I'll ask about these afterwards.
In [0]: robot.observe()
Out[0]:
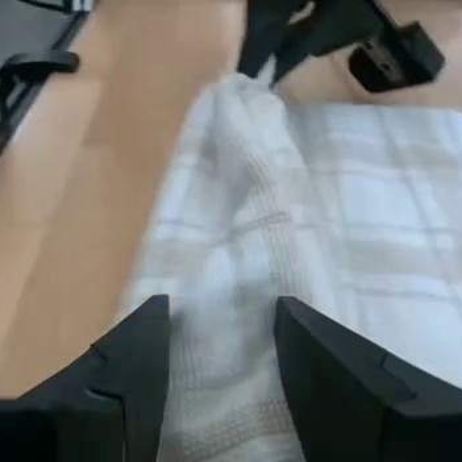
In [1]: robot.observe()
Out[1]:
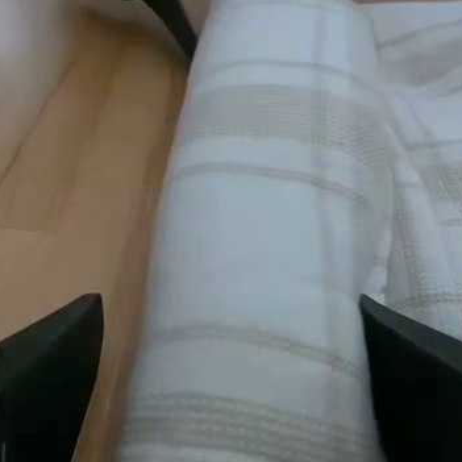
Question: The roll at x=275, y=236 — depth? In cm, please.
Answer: 10.6

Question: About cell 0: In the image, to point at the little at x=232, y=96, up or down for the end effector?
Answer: up

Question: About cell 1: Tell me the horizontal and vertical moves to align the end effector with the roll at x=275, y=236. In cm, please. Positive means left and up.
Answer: -1.1, +1.9

